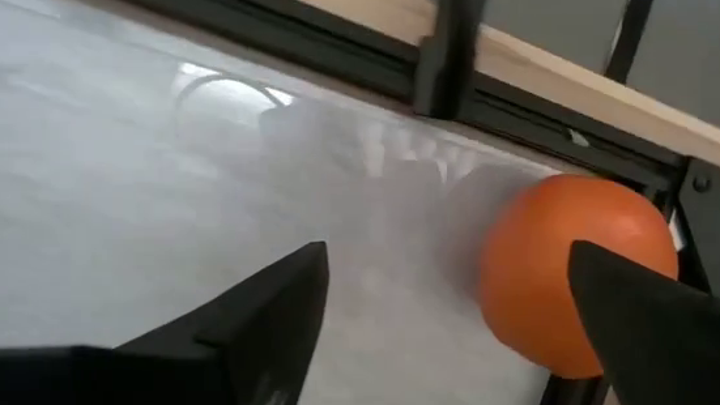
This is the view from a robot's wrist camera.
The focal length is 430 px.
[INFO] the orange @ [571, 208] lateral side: right
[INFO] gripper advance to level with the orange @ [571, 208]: 1.6 inches
